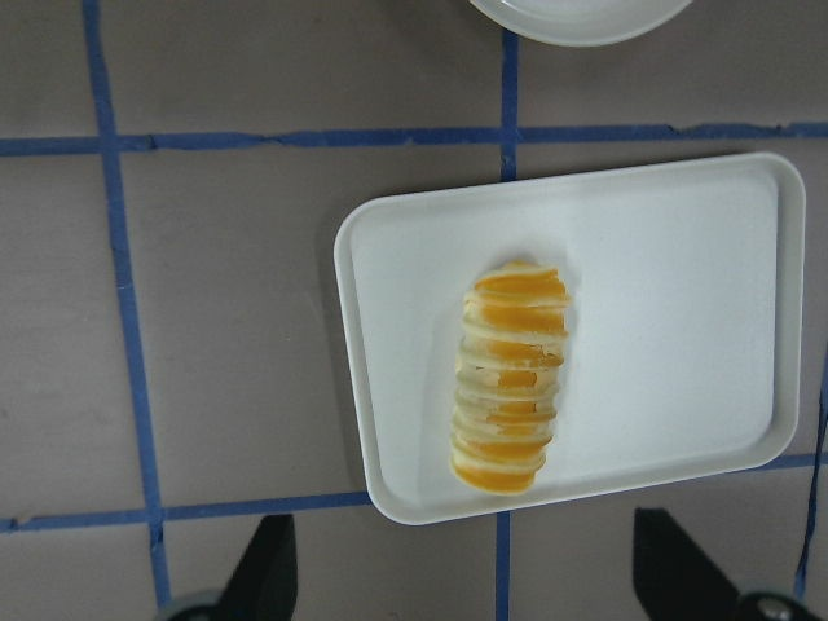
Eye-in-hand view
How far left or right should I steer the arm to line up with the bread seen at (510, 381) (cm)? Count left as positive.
-4.4
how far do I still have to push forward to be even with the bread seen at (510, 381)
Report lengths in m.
0.203
